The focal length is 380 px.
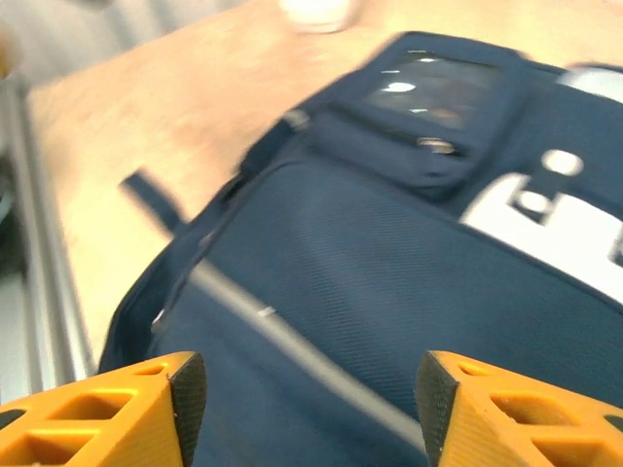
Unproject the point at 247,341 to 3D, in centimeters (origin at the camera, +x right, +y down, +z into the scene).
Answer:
(-3.1, 5.7, 19.6)

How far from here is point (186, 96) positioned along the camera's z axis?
48.4cm

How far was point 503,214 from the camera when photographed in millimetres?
224

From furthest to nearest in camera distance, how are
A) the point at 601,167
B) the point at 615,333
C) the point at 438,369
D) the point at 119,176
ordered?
the point at 119,176 → the point at 601,167 → the point at 615,333 → the point at 438,369

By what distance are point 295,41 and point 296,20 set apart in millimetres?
28

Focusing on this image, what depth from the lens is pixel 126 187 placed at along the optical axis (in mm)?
397

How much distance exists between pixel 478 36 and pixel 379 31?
126mm

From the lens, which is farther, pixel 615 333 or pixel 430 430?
pixel 615 333

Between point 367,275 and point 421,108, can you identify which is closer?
point 367,275

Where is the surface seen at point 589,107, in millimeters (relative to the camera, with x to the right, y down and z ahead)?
(194, -86, 264)

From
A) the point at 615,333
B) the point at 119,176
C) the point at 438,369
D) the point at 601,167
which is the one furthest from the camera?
the point at 119,176

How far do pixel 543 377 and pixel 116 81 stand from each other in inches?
23.22

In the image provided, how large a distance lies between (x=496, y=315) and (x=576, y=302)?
4.2 centimetres

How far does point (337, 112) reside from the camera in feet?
0.937

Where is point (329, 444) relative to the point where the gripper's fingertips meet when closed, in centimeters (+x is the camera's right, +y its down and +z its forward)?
(0.8, 6.0, 7.5)

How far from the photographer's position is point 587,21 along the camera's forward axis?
46.1cm

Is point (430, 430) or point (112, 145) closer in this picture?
point (430, 430)

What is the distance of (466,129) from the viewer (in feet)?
0.866

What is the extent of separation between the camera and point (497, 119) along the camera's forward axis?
267 mm

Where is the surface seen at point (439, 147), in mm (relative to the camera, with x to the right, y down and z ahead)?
(86, -56, 254)

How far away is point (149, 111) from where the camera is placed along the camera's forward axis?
0.476 meters

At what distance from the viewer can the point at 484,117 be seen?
26.9 centimetres

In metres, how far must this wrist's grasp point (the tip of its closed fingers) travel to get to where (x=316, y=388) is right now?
0.091

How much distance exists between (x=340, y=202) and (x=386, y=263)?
0.049m

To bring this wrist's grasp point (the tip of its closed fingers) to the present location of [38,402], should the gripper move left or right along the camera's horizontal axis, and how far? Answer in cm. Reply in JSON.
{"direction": "left", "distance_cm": 4.8}

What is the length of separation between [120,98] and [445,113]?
42.6cm

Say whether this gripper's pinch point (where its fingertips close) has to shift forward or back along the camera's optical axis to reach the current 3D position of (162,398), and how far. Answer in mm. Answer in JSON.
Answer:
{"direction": "back", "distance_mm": 24}
